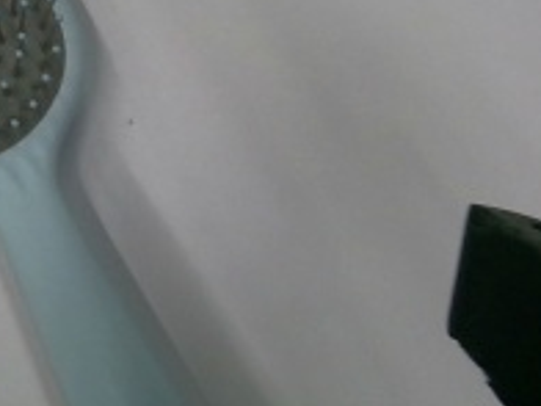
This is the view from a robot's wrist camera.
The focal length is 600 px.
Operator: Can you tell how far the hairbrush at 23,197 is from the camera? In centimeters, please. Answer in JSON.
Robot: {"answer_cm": 15.5}
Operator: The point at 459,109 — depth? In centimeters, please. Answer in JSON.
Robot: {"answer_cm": 20.4}
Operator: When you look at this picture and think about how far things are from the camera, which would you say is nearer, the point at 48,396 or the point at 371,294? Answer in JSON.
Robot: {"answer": "point at 48,396"}
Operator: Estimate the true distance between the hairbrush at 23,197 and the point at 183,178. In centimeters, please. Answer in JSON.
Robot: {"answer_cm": 4.8}
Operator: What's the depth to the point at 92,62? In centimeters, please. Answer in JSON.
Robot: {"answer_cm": 17.9}
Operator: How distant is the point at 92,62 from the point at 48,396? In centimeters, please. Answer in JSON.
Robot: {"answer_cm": 10.1}
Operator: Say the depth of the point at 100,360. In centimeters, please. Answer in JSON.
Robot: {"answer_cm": 16.7}
